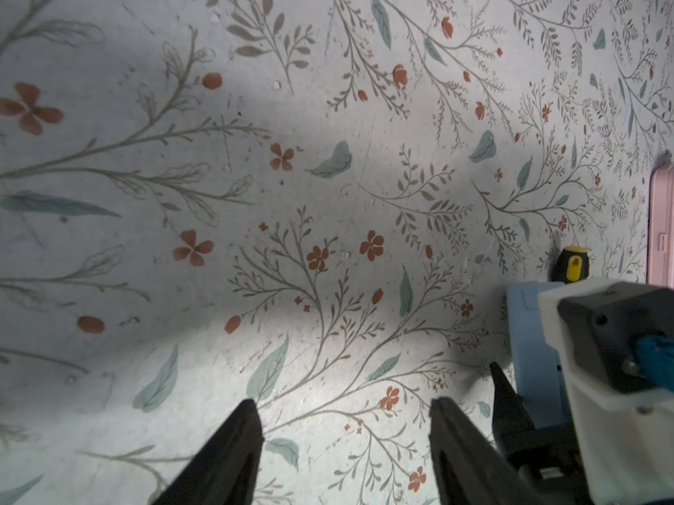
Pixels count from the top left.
Relative to the camera, point (158, 88) sits at a depth of 105 millimetres.
From where the picture was taken, point (415, 485) is about 201 millimetres away.
The estimated depth of point (236, 221) from the camera is 123 millimetres.
Of the pair point (288, 197) and point (551, 155), the one farther out is point (551, 155).
The camera is separated from point (171, 197) by 110 millimetres.
The scene depth at point (235, 405) is 130 millimetres.
